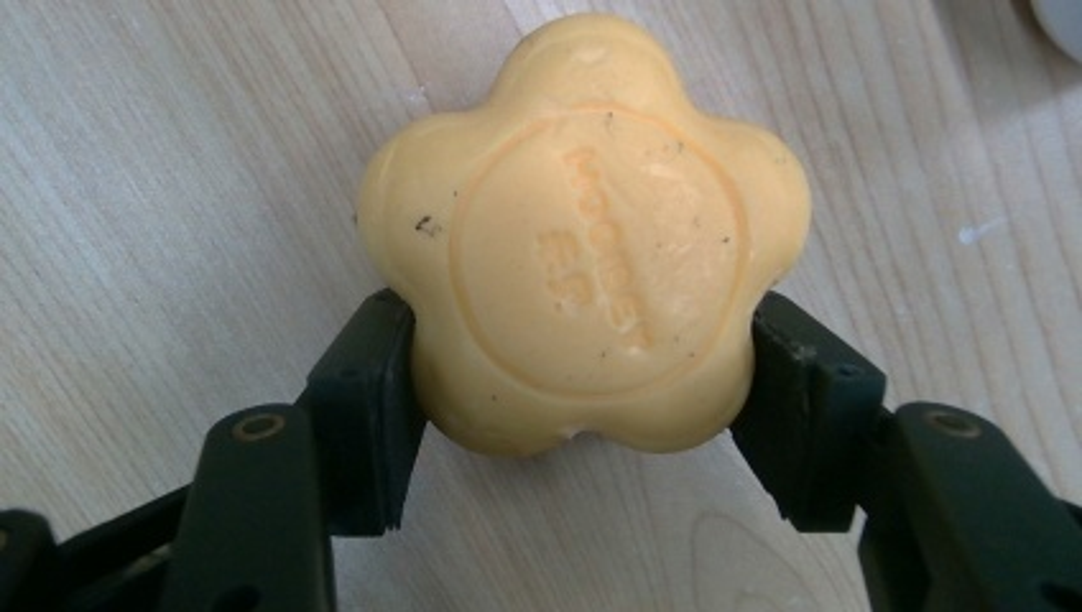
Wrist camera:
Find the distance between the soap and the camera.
6.2 centimetres.
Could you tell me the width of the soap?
5.5 centimetres.
